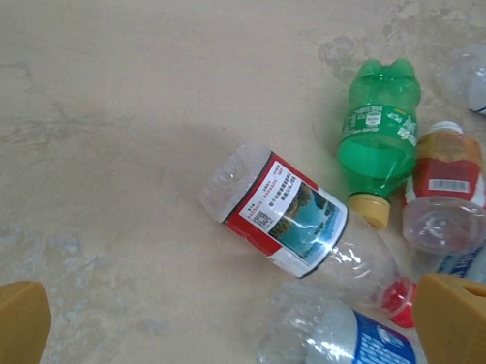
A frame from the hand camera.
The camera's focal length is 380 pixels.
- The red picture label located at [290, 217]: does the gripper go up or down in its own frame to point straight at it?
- Down
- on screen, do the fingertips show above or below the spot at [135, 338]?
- Above
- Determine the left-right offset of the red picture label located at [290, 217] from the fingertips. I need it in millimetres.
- Right: 40 mm
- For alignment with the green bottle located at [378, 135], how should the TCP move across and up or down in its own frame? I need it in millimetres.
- Right: 118 mm / down: 42 mm
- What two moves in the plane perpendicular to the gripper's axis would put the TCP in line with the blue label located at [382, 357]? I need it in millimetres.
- Right: 90 mm / down: 126 mm
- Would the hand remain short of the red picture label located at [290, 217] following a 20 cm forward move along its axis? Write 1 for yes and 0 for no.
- 0
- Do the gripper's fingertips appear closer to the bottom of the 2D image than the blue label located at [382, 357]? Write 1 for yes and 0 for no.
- 0
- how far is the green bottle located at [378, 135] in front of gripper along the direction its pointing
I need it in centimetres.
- 20.3 cm
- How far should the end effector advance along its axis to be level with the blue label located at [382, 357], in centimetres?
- 7.4 cm
